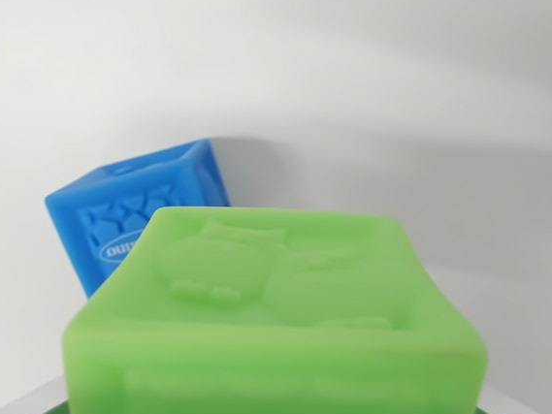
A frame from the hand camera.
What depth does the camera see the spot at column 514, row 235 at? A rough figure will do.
23 centimetres from the camera.
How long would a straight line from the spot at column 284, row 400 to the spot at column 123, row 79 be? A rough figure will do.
Around 18 centimetres.
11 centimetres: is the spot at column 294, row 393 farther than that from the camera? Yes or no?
no
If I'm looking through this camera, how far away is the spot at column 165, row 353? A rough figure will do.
I'd estimate 7 centimetres.
